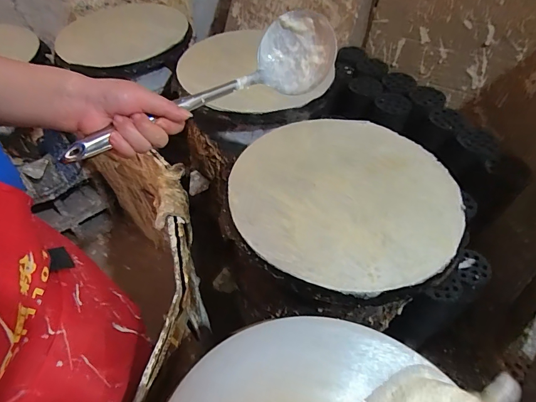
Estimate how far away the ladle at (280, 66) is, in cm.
42.3
